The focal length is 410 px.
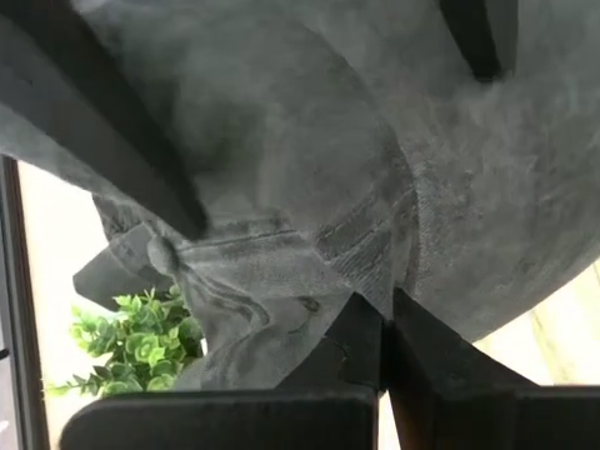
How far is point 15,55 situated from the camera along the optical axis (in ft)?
0.250

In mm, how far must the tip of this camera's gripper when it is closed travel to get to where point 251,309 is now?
35

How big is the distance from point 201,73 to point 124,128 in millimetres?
25

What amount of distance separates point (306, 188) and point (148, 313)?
0.899 feet

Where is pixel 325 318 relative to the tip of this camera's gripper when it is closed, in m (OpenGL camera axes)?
(-0.013, -0.005, 0.000)

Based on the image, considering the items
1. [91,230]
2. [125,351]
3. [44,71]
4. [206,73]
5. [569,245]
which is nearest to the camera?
[44,71]

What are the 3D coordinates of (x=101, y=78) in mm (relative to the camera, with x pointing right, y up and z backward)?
(-38, 28, -82)

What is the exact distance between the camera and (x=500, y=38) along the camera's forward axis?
89mm

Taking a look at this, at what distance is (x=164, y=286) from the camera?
0.345 meters

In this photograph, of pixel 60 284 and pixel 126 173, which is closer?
pixel 126 173

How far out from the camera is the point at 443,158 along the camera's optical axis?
0.330ft

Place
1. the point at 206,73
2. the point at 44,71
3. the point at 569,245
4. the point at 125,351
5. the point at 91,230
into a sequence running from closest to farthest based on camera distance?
the point at 44,71 → the point at 206,73 → the point at 569,245 → the point at 125,351 → the point at 91,230

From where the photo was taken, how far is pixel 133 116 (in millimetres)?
85

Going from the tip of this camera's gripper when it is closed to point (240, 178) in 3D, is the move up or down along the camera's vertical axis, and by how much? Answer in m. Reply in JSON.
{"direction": "up", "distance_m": 0.032}

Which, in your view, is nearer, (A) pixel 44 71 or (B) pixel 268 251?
(A) pixel 44 71

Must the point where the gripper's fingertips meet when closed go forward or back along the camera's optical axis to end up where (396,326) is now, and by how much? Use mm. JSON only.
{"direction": "back", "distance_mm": 27}

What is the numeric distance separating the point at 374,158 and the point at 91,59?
6.2 cm

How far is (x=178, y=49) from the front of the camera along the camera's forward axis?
9.8cm

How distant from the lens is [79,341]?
356mm

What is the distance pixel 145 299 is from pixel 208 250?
0.248 metres

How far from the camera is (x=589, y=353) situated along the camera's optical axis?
33.6 cm

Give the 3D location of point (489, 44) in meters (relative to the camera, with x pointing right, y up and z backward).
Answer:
(0.044, 0.042, -0.091)

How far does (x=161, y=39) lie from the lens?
0.097m

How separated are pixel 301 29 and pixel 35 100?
0.058 m

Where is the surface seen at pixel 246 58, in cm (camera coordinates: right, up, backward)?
(-1.2, 3.9, -9.7)

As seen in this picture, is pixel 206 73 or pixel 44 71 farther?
pixel 206 73

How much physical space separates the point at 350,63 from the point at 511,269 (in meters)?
0.081
